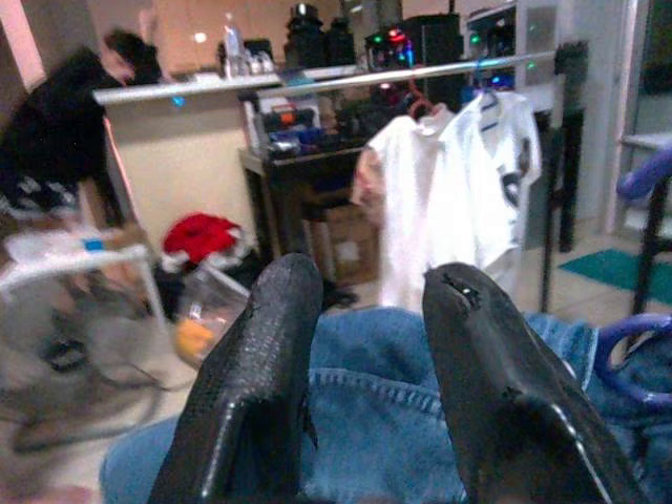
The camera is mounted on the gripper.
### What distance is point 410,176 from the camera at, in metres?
0.990 m

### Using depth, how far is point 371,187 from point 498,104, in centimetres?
36.4 cm

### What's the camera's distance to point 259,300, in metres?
0.075 m

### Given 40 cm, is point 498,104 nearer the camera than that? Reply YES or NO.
NO

